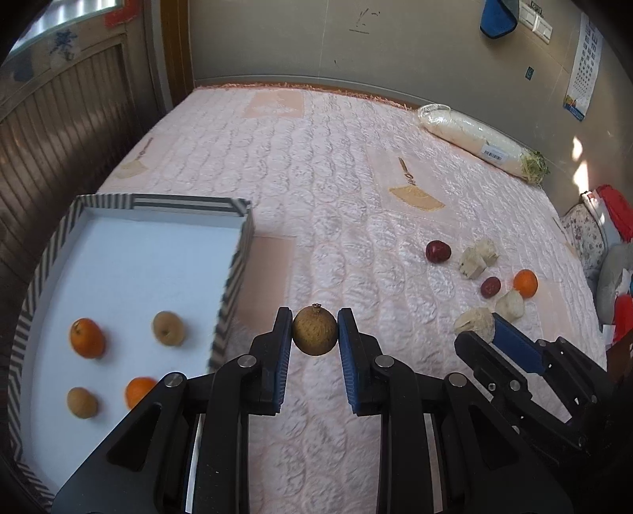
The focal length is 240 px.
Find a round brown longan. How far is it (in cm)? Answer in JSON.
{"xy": [315, 331], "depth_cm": 10.7}
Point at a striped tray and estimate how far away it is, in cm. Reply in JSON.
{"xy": [233, 272], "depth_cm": 15.5}
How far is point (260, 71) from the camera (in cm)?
51.9
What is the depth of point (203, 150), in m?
0.279
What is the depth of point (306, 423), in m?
0.135
